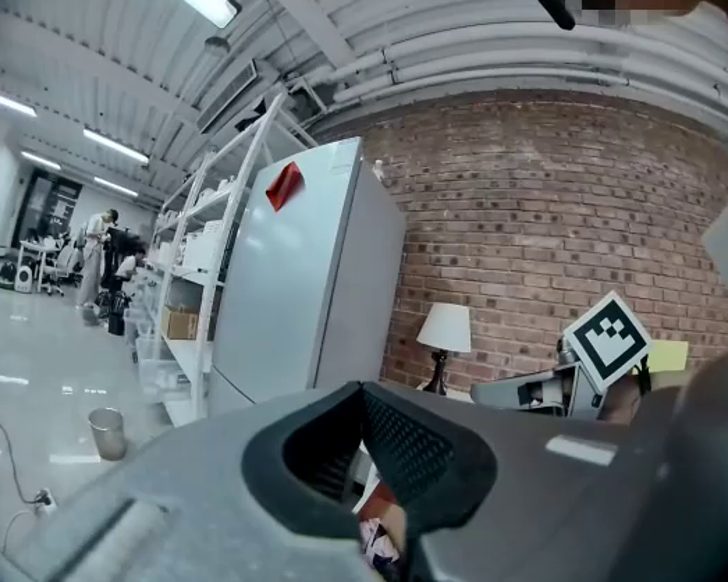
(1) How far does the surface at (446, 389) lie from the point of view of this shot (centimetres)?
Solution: Approximately 84.5 cm.
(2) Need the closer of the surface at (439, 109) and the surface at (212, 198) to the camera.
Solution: The surface at (212, 198).
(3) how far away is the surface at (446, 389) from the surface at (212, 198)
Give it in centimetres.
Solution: Approximately 147.0 cm.
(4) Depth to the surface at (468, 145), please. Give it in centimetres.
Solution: Approximately 97.0 cm.
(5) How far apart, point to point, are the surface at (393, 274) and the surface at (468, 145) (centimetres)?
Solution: Approximately 87.9 cm.
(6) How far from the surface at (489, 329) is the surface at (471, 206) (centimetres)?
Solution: Approximately 58.8 cm.
